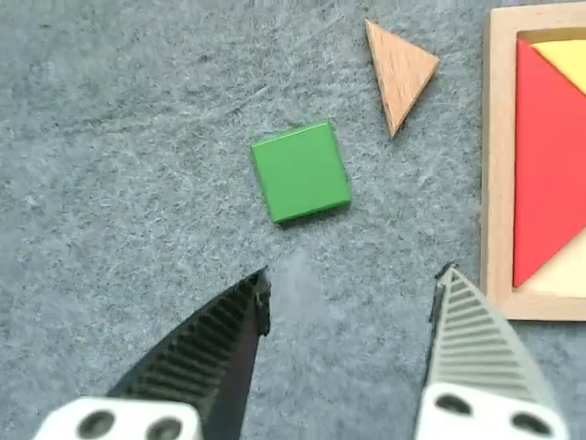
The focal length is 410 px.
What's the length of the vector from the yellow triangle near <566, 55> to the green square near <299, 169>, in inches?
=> 4.3
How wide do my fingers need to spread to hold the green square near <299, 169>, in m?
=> 0.035
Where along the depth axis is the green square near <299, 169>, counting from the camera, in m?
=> 0.173
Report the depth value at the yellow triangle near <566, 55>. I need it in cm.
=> 15.4
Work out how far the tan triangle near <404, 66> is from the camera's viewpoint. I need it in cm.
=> 16.3
